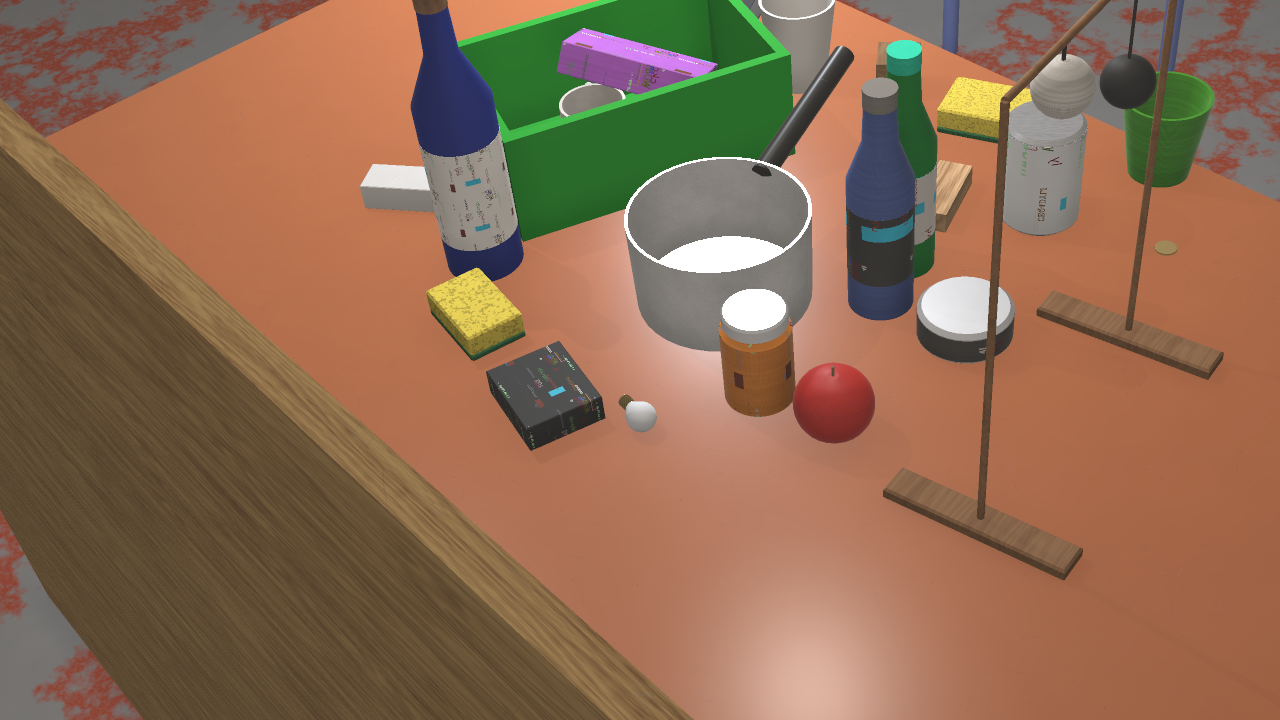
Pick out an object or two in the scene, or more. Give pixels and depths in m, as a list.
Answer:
- bottle (880, 211): 1.378 m
- ball (1064, 87): 1.048 m

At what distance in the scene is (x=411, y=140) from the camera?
5.762 feet

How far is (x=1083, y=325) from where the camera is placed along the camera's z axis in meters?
1.42

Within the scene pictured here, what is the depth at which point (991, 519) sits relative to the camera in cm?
126.1

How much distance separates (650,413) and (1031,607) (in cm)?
35.8

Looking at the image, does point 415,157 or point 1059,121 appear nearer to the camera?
point 1059,121

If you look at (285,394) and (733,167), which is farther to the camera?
(733,167)

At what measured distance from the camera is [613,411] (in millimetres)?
1412

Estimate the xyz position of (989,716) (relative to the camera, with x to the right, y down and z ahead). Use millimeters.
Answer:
(249, 254, 1144)

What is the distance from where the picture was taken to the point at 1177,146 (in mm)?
1519

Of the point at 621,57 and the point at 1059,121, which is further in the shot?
the point at 621,57

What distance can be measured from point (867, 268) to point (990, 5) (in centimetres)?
175.3

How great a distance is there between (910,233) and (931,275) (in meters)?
0.10

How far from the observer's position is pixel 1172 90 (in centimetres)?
155.9

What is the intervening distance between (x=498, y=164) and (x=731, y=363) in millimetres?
313

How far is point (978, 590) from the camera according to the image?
122.7cm

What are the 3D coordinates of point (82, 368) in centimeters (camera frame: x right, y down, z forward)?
(-35.0, 0.5, 100.8)

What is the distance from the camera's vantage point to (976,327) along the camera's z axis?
139.1 cm
